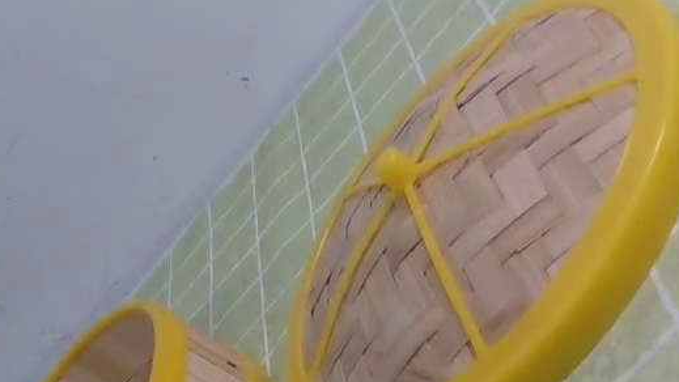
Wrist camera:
Depth estimate for point (x=226, y=334), please. Report lengths in centimeters.
Answer: From where the picture was taken, point (x=226, y=334) is about 68.6 cm away.
Depth estimate for point (x=326, y=29), please. Report lengths in centimeters.
Answer: From where the picture was taken, point (x=326, y=29) is about 81.3 cm away.
Depth estimate for point (x=263, y=92), please. Report lengths in centimeters.
Answer: From where the picture was taken, point (x=263, y=92) is about 83.0 cm away.
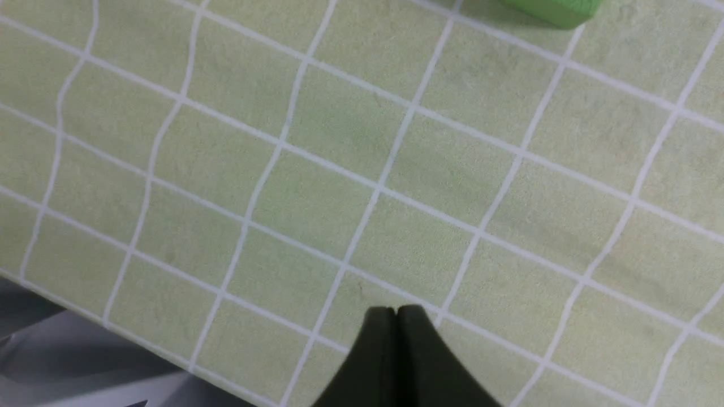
Depth estimate for point (x=105, y=95), please. Report lengths in centimeters.
Answer: From where the picture was taken, point (x=105, y=95) is about 24.2 cm away.
Depth estimate for point (x=362, y=144), please. Report lengths in centimeters.
Answer: From where the picture was taken, point (x=362, y=144) is about 22.8 cm away.
Depth estimate for point (x=623, y=109), please. Report lengths in centimeters.
Answer: From where the picture was taken, point (x=623, y=109) is about 21.2 cm away.
